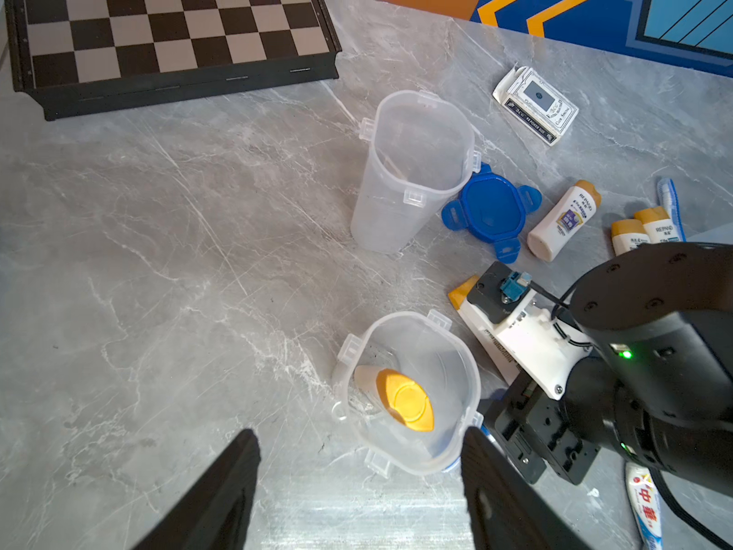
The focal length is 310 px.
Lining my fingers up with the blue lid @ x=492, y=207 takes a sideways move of 15.8 centimetres right.
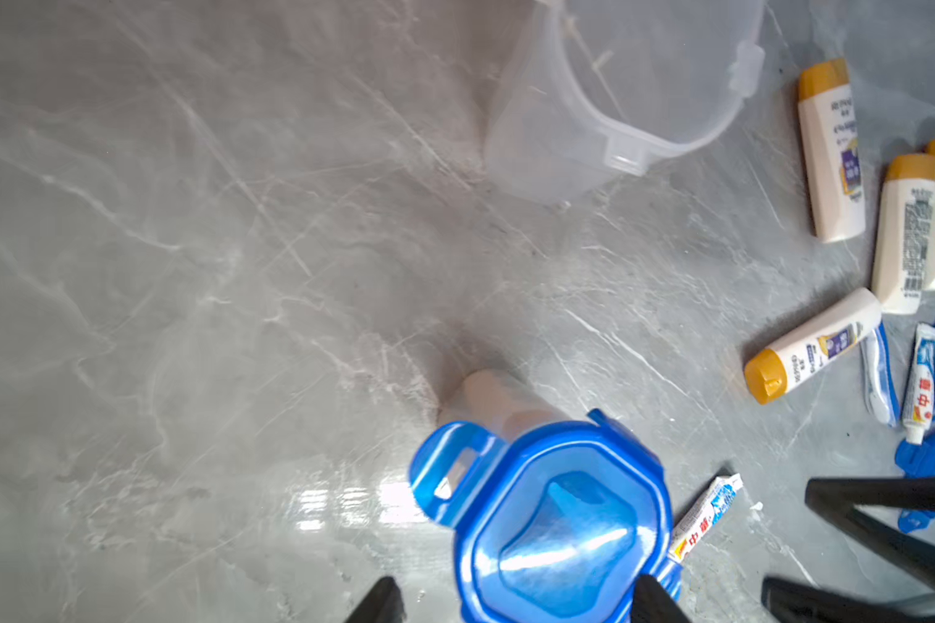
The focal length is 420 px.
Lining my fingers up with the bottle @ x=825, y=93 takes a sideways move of 22.0 centimetres right.
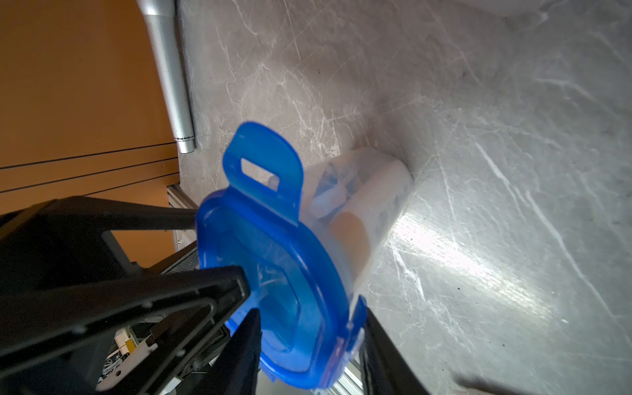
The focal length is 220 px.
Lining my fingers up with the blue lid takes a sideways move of 0.2 centimetres left.
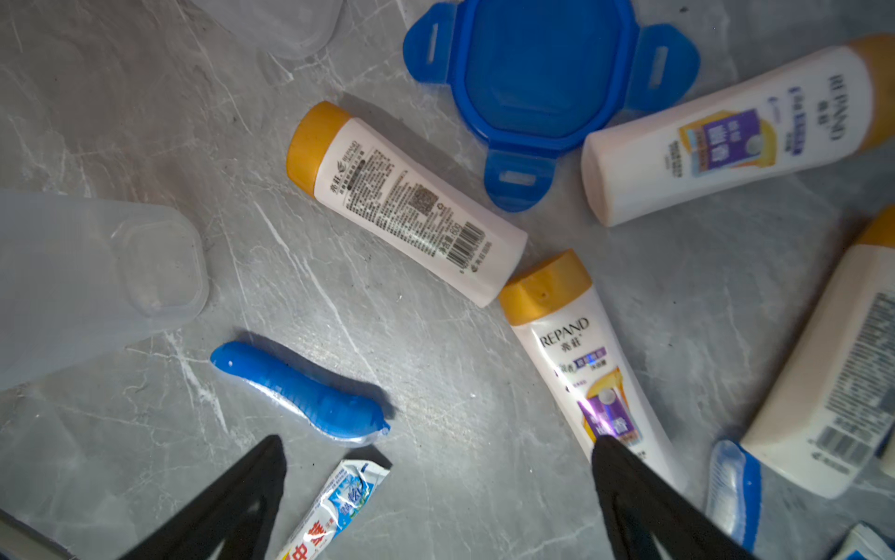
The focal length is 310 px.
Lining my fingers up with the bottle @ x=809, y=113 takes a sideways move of 14.5 centimetres right.
